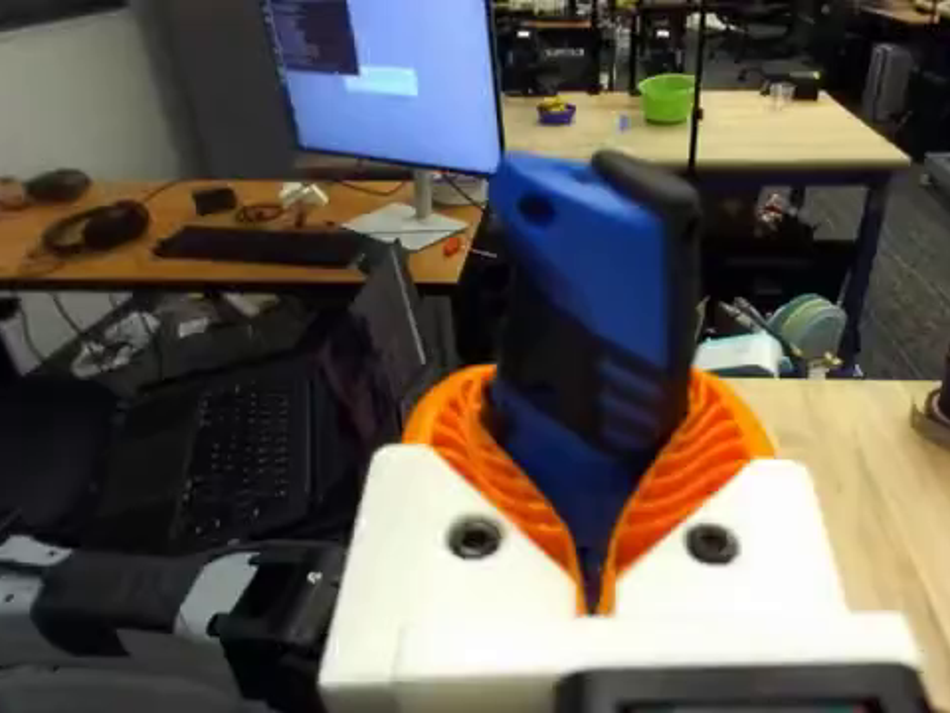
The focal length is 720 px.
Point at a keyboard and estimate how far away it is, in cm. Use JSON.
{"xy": [307, 248], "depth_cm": 148.6}
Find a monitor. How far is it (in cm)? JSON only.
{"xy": [386, 60], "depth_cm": 153.6}
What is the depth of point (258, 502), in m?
0.745
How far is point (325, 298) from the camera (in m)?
1.400
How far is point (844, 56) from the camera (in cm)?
530.3
